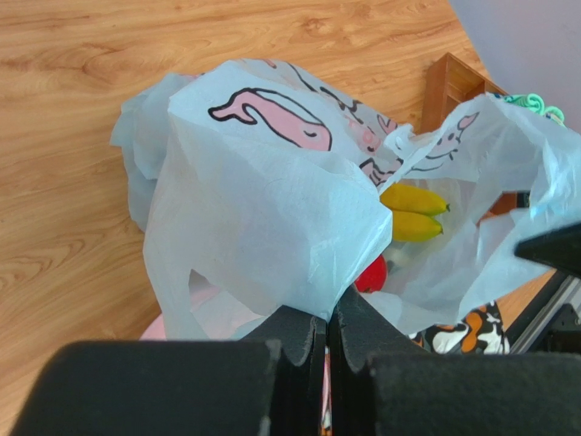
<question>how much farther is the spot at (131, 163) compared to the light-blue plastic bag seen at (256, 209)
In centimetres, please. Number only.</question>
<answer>28.8</answer>
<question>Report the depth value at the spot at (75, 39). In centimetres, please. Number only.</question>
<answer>43.5</answer>
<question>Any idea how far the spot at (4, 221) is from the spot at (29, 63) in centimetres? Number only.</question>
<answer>16.1</answer>
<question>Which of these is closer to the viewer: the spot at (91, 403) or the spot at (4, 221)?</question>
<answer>spot at (91, 403)</answer>
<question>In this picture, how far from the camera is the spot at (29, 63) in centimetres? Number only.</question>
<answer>41.1</answer>
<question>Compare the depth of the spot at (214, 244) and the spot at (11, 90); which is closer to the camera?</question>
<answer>spot at (214, 244)</answer>
